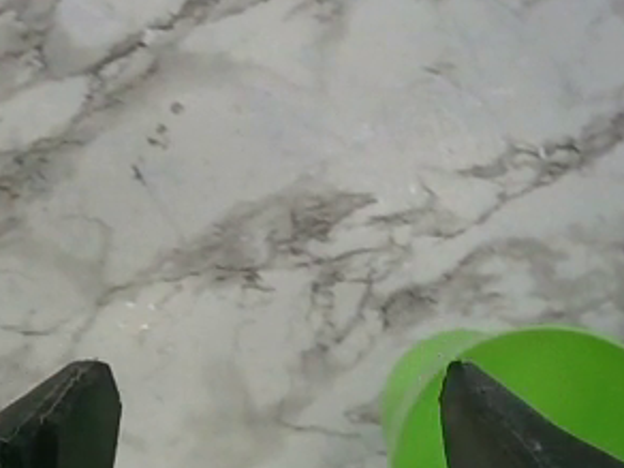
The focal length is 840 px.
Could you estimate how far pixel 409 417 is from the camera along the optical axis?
21.0 centimetres

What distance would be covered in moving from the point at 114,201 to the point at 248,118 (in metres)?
0.07

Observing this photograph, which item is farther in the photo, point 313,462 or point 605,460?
point 313,462

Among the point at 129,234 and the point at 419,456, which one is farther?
the point at 129,234

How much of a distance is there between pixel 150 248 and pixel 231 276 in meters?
0.04

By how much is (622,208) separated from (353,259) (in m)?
0.12

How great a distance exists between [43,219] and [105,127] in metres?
0.05

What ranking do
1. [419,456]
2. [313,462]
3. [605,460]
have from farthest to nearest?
[313,462]
[419,456]
[605,460]

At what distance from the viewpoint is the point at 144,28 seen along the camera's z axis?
400mm

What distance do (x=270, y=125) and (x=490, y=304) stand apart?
0.13 metres

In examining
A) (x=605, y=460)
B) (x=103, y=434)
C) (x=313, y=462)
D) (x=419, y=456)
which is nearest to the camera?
(x=605, y=460)

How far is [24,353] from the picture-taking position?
386 millimetres

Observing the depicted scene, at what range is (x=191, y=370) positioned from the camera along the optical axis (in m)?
0.38

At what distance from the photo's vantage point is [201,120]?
394 millimetres

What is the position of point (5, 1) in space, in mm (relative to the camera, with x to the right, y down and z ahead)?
(-147, -111, 405)

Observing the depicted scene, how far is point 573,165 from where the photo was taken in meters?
0.38

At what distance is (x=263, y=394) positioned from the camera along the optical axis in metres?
0.38

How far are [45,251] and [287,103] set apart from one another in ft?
0.43

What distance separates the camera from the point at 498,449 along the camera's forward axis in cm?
10.4

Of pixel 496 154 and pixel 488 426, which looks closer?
pixel 488 426

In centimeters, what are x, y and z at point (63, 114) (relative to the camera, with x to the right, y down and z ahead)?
(-11.8, -5.6, 39.8)

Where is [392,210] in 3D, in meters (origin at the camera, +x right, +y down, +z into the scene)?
(0.037, -0.010, 0.385)

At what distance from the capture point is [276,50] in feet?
1.30
